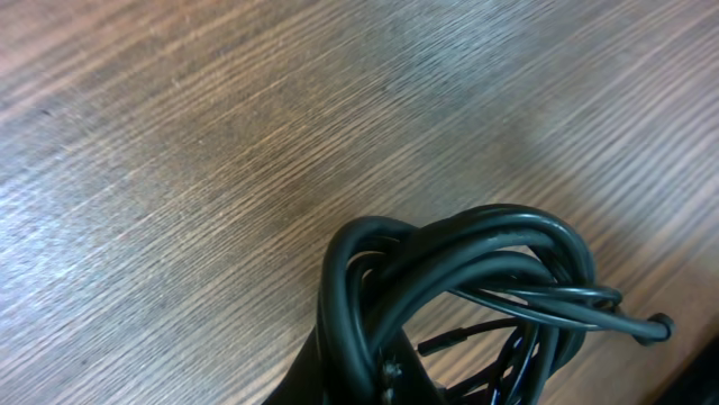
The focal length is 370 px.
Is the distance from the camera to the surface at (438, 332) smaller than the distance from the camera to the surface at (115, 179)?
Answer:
No
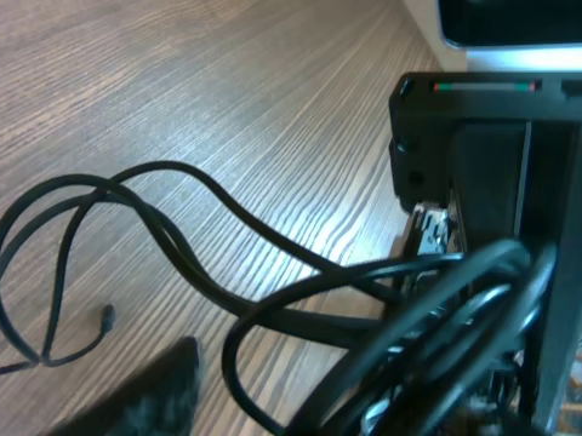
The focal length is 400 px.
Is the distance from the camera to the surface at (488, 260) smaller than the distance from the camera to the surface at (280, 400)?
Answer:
Yes
